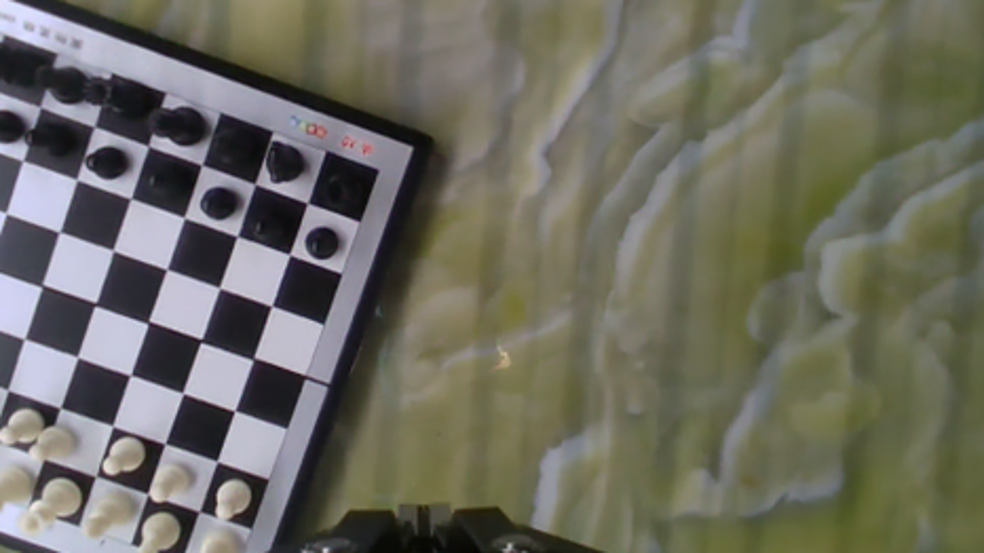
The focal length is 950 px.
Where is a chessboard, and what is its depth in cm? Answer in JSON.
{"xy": [129, 212], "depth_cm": 38.2}
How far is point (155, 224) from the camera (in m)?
0.382
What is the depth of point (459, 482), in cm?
40.7
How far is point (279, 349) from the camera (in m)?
0.387
